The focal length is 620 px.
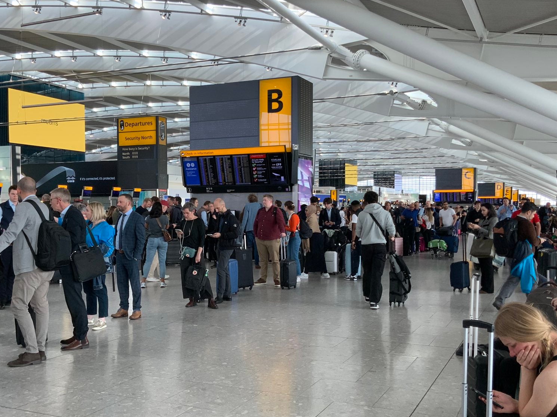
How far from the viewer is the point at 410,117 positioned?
90.7 ft

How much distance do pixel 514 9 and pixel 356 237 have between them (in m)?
5.90

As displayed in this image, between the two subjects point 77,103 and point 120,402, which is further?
point 77,103

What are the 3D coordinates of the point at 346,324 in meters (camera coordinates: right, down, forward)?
(0.86, 1.48, 7.89)

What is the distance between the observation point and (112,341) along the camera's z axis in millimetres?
6797

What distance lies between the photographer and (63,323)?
25.4ft

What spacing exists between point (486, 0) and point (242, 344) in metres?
8.86

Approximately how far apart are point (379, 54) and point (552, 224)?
7252 millimetres

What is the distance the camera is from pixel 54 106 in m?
26.6

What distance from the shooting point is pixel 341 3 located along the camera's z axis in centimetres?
1153

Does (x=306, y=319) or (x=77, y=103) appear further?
(x=77, y=103)

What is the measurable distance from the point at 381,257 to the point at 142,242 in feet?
11.6

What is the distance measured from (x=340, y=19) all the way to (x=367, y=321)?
6.04 m

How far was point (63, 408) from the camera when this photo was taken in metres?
4.47

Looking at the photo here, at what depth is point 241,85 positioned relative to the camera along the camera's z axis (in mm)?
15937

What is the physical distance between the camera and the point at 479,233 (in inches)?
426

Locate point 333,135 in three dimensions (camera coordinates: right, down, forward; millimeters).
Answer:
(3858, -5112, 43724)

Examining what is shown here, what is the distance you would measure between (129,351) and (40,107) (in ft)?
73.7

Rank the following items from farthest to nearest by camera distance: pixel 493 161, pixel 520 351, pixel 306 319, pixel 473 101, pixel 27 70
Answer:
pixel 493 161 → pixel 27 70 → pixel 473 101 → pixel 306 319 → pixel 520 351

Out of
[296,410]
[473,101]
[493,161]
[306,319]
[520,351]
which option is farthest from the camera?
[493,161]

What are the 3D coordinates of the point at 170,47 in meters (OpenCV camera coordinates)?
(-3.28, -4.88, 18.69)

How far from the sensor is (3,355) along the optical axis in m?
6.11

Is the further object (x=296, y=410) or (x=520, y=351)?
(x=296, y=410)
